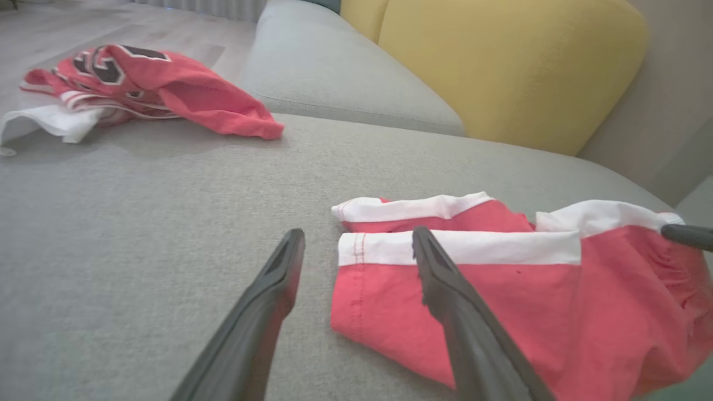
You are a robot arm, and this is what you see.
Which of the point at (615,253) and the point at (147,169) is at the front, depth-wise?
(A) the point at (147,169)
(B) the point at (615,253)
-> (B) the point at (615,253)
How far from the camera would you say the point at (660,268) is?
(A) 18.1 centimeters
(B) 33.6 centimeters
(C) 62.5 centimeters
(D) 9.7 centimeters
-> (A) 18.1 centimeters
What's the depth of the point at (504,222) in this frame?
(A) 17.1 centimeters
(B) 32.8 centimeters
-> (A) 17.1 centimeters
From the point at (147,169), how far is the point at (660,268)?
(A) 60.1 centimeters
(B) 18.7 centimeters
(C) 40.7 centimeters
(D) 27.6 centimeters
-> (C) 40.7 centimeters
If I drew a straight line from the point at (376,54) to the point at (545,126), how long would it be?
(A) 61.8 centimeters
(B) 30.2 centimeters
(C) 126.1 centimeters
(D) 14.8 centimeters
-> (A) 61.8 centimeters
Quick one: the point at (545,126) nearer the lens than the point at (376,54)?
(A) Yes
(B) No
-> (A) Yes
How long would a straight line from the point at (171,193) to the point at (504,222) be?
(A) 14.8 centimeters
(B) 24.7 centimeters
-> (B) 24.7 centimeters
